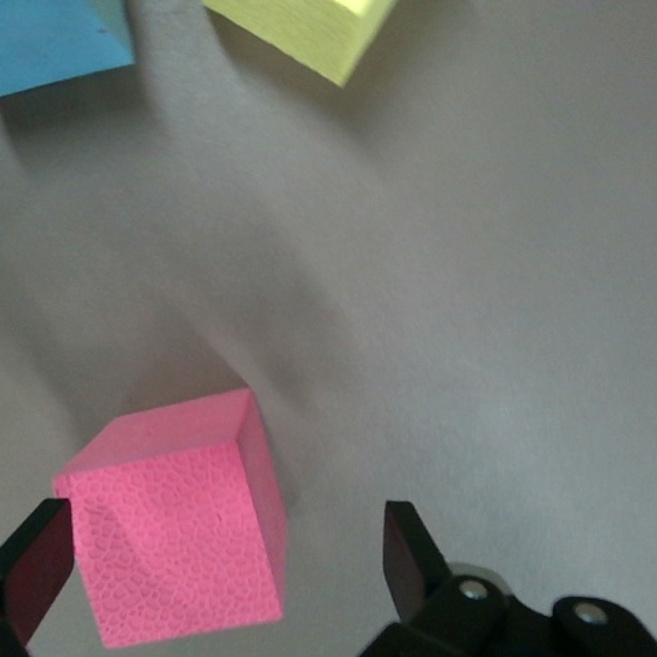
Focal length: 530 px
how far left or right do the fingers have to go to be in line with the yellow block at x=326, y=34
A rough figure will do.
3 cm to the right
State whether the light blue block at x=6, y=47 appears left or right of the gripper.
left
Tell me whether the jaws would still fall short of the light blue block at x=6, y=47 once pushed 4 cm along their axis. True or false?
false
In the approach direction, what's the distance between the fingertips and the yellow block at x=326, y=34? A rough figure will do.
about 1 cm
To grab the pink-red block at x=173, y=489, do I steer left or right?
left
